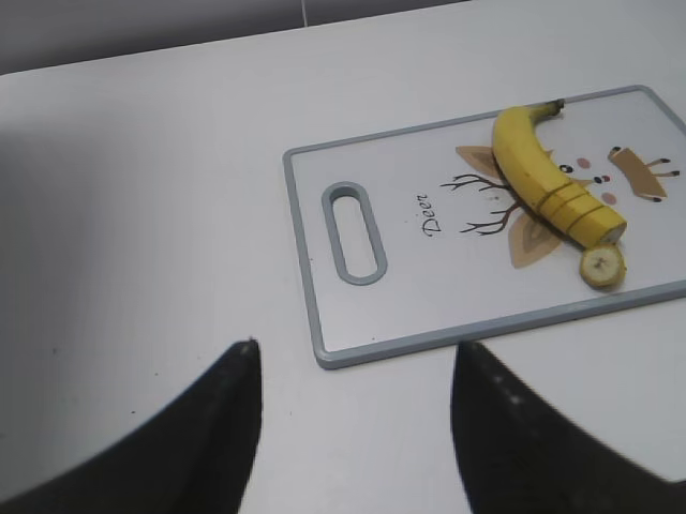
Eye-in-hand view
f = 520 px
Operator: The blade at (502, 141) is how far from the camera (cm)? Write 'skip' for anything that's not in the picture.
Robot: skip
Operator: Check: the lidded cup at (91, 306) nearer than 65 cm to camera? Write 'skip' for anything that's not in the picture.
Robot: skip
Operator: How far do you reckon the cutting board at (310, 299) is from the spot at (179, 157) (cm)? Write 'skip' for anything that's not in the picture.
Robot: Approximately 20.7 cm.
